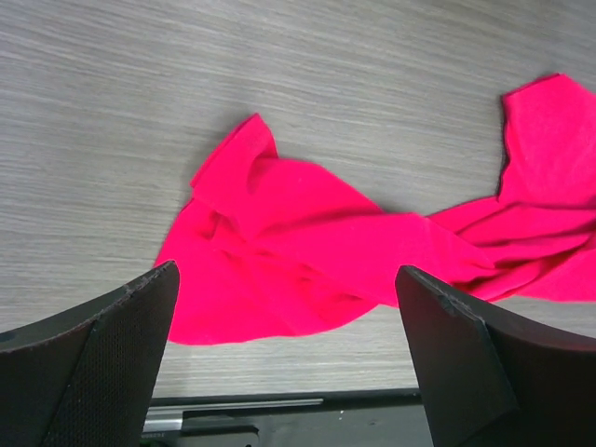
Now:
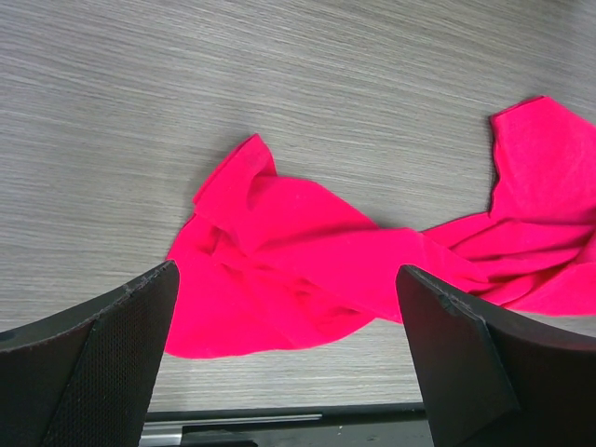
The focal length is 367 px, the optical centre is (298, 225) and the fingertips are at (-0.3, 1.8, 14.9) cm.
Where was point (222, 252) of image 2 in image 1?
[221, 238]
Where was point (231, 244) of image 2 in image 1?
[230, 229]
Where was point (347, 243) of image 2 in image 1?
[351, 228]
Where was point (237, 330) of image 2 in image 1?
[238, 316]
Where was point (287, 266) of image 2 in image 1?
[288, 253]
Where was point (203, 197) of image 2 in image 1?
[201, 180]
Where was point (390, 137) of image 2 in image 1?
[397, 117]
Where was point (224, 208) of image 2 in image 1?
[223, 192]
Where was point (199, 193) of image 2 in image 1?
[197, 176]
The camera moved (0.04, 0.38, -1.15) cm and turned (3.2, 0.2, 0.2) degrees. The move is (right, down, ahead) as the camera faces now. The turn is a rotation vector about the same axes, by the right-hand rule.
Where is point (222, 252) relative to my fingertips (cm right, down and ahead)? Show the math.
Same point in image 1: (221, 238)
Lens distortion: small
With the camera's turn undone = (221, 238) rotated by (-3.2, -0.2, -0.2) degrees = (219, 259)
Parallax in y = 259 - 252 = 7 px, too small to triangulate
Estimated depth ≈ 29.1 cm
Right of the camera = (x - centre x) · depth / focal length = (222 - 298) · 29.1 / 367 = -6.0 cm
Down from the camera = (y - centre y) · depth / focal length = (252 - 225) · 29.1 / 367 = 2.1 cm
Offset = (right, down, depth) - fingertips = (-6.0, 2.1, 29.1) - (-0.3, 1.8, 14.9) = (-5.7, 0.3, 14.2) cm
Between the fingers? no
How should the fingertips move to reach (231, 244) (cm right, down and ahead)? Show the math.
Same point in image 1: (230, 229)
Lens distortion: small
With the camera's turn undone = (230, 229) rotated by (-3.2, -0.2, -0.2) degrees = (229, 250)
Parallax in y = 250 - 244 = 6 px, too small to triangulate
Estimated depth ≈ 28.9 cm
Right of the camera = (x - centre x) · depth / focal length = (231 - 298) · 28.9 / 367 = -5.3 cm
Down from the camera = (y - centre y) · depth / focal length = (244 - 225) · 28.9 / 367 = 1.5 cm
Offset = (right, down, depth) - fingertips = (-5.3, 1.5, 28.9) - (-0.3, 1.8, 14.9) = (-5.0, -0.3, 14.0) cm
Between the fingers? no
